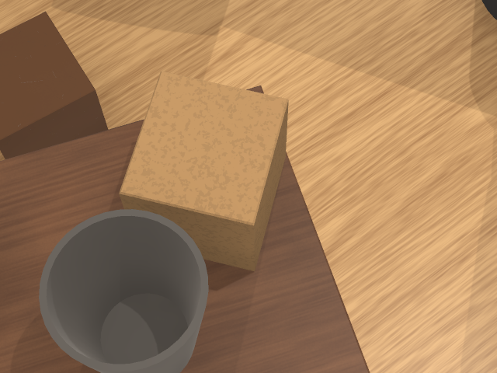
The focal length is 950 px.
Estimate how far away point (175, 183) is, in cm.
41.9
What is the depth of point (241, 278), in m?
0.467
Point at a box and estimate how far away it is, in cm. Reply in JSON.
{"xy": [210, 164], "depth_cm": 42.2}
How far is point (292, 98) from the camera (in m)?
0.584
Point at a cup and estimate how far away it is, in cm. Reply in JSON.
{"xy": [125, 293], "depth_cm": 45.6}
